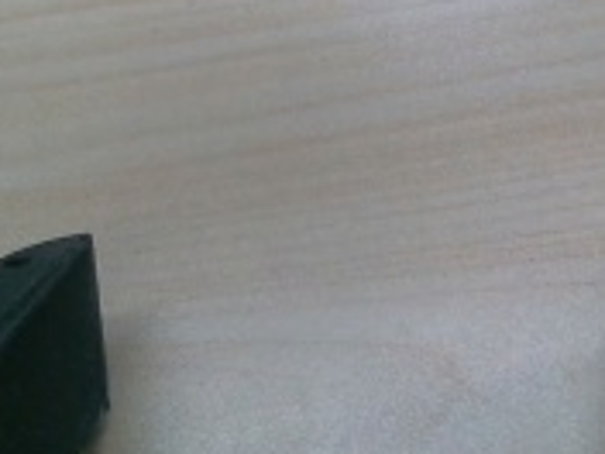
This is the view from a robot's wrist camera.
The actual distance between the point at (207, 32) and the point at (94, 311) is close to 6 centimeters.
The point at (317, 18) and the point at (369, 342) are 6 centimeters apart.
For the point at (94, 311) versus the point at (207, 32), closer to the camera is the point at (94, 311).
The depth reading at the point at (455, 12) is 14 centimeters.
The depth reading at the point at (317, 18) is 14 centimeters.
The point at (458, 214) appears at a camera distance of 12 centimeters.
